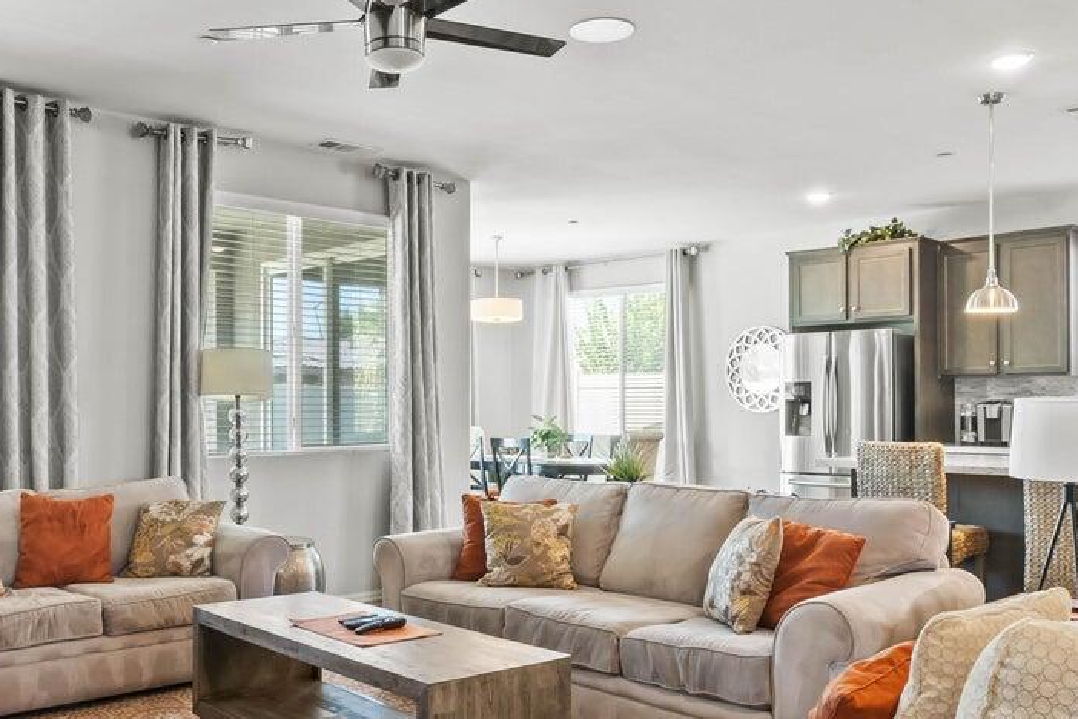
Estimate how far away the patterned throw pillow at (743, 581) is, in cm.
391.0
